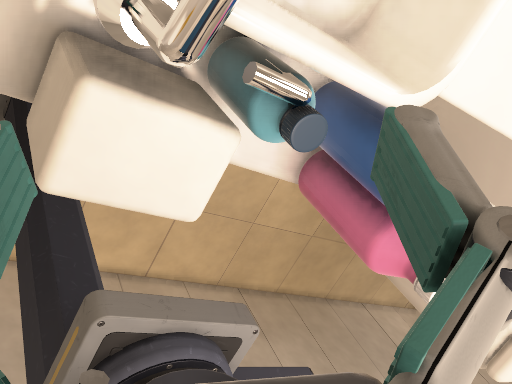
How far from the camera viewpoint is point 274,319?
1.86 meters

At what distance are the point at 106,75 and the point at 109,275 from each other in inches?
54.30

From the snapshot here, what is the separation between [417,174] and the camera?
0.368ft

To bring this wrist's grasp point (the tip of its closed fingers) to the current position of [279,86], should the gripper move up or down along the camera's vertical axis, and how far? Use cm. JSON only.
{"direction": "up", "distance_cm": 5.9}

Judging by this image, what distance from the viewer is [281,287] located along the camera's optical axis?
80.19 inches

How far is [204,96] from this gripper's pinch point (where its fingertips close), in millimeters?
280

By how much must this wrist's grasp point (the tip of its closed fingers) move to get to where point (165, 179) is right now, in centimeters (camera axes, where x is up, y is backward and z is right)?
(-0.3, -22.4, -5.3)

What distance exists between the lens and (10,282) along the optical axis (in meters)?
1.36

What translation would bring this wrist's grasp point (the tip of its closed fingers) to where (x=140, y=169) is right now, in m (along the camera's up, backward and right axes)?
(0.004, -0.211, -0.068)

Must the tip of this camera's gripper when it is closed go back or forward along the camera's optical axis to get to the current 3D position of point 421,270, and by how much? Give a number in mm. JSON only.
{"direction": "back", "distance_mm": 22}

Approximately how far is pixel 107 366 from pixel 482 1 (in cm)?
40.2

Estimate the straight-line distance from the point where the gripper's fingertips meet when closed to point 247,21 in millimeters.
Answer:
187

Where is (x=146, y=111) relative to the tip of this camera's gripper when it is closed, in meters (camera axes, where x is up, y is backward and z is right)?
(0.041, -0.189, -0.059)

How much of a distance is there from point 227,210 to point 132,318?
4.325 feet

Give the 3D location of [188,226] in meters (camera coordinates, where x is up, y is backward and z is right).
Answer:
(-0.116, -1.643, -0.228)

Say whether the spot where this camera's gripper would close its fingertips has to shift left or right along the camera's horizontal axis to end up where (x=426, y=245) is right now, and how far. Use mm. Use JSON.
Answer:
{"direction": "right", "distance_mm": 53}

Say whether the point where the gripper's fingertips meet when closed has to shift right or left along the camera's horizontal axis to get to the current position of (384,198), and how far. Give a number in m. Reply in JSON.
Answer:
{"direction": "right", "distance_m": 0.049}

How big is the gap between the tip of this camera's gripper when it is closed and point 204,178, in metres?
0.24

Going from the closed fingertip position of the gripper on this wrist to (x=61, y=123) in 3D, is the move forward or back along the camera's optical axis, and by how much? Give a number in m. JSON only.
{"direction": "forward", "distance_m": 0.174}

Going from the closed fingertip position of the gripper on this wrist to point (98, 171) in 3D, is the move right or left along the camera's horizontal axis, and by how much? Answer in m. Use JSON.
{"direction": "left", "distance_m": 0.094}
